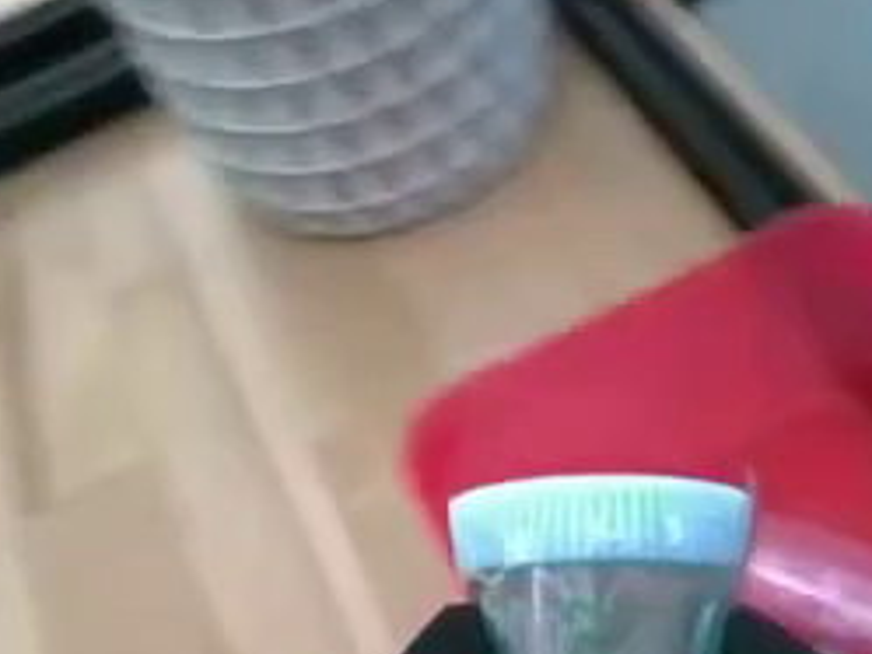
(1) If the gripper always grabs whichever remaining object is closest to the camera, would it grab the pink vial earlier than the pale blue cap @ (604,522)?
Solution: no
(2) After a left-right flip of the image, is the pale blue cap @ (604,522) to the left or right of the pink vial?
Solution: right
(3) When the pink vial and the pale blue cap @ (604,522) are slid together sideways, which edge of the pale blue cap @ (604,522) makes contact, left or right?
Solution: right
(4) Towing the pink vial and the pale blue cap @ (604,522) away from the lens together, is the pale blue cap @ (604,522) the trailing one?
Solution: yes
